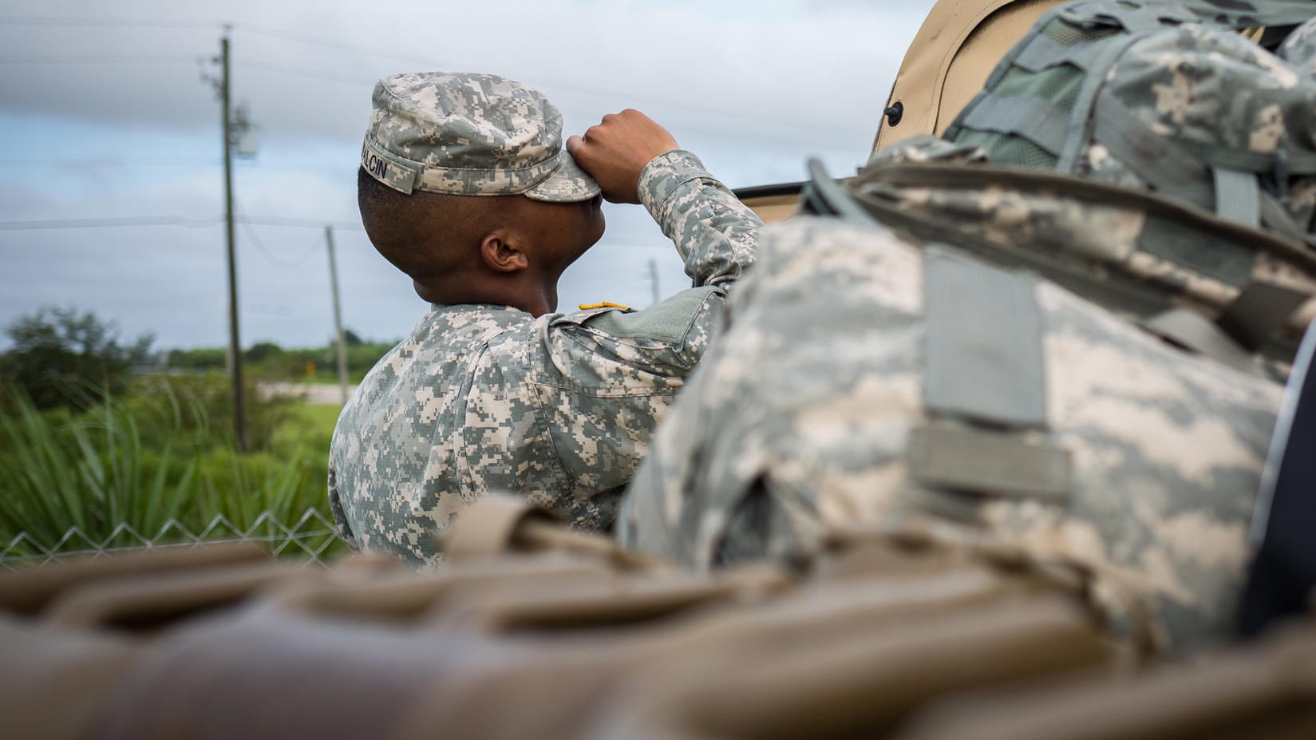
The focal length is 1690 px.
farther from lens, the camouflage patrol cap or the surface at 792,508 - the camouflage patrol cap
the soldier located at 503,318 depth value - 190.6cm
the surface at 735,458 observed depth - 107.4cm
